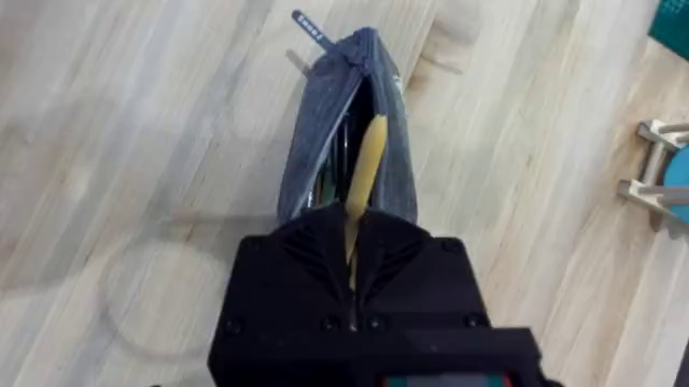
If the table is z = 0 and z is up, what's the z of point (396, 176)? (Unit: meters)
0.079 metres

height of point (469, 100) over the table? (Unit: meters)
0.000 metres

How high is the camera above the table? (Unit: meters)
0.345 metres

